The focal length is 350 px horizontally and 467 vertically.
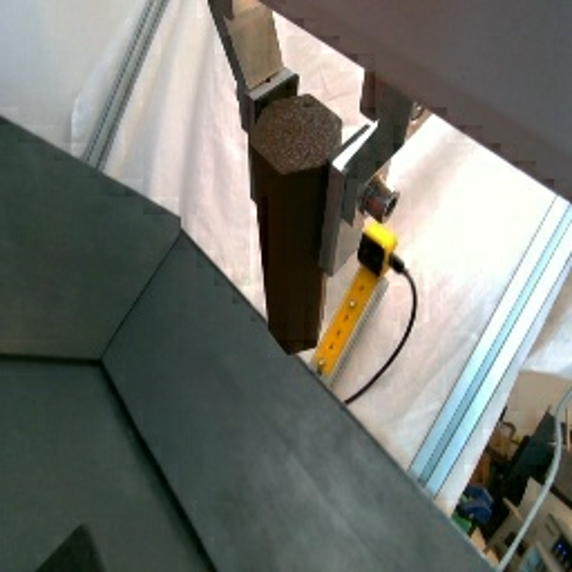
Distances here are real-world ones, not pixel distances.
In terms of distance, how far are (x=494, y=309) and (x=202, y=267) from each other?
42.5 cm

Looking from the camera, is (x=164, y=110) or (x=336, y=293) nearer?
(x=336, y=293)

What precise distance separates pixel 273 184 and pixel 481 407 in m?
0.410

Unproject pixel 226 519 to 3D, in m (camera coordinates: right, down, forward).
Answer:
(-0.055, 0.181, 0.363)

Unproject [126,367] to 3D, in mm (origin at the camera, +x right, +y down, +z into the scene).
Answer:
(-203, 79, 463)

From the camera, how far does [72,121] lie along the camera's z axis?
915 millimetres

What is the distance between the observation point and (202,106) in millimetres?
836

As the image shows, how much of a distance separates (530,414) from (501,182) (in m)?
4.389

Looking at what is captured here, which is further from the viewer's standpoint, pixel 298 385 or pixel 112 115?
pixel 112 115

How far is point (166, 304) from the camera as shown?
1.721ft

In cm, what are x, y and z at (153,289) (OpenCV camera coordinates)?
(-19.5, 0.1, 54.1)

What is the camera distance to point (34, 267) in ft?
1.342

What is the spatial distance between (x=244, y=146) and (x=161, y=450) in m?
0.511

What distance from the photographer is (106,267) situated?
0.489 m

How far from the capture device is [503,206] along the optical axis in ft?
1.599

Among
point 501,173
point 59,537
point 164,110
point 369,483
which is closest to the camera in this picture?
point 59,537

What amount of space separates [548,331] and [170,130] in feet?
2.623

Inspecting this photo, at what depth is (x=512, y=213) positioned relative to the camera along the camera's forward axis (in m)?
0.477

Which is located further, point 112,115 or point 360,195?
point 112,115

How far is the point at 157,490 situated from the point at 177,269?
0.268 m

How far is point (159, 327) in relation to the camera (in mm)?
501

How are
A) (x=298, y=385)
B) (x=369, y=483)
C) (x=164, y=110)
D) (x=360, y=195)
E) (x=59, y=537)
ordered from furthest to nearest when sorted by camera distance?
(x=164, y=110), (x=298, y=385), (x=369, y=483), (x=59, y=537), (x=360, y=195)

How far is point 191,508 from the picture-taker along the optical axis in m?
0.368
